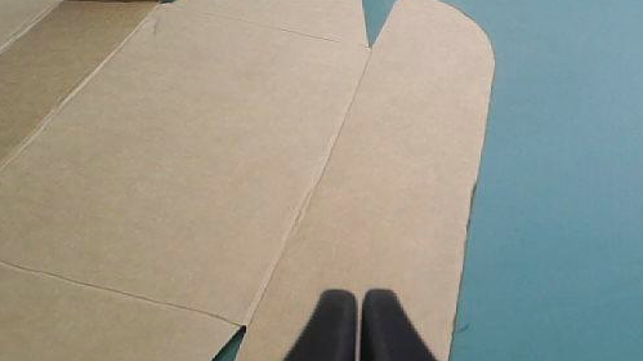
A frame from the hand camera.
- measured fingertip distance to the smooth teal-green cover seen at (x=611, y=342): 23.5 centimetres
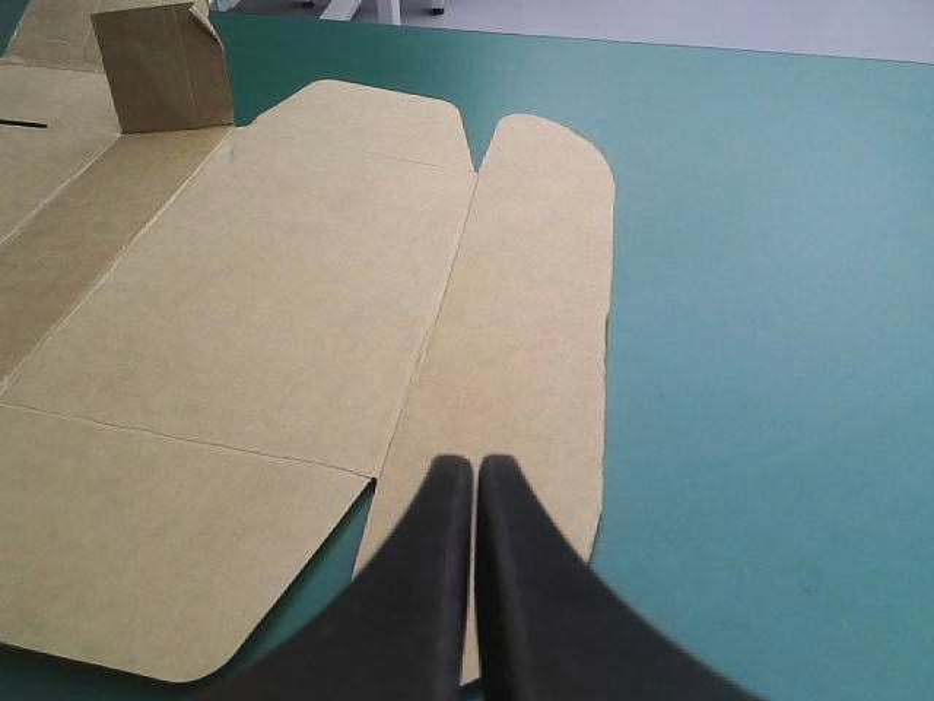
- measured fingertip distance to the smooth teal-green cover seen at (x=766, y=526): 23.2 centimetres
